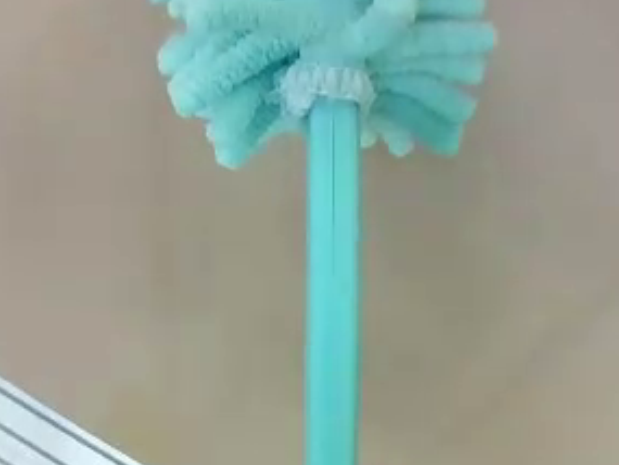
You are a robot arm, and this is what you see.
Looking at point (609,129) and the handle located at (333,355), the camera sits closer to the handle located at (333,355).
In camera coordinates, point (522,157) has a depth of 372 mm.
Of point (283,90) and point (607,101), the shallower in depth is point (283,90).
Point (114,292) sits 411 mm from the camera.
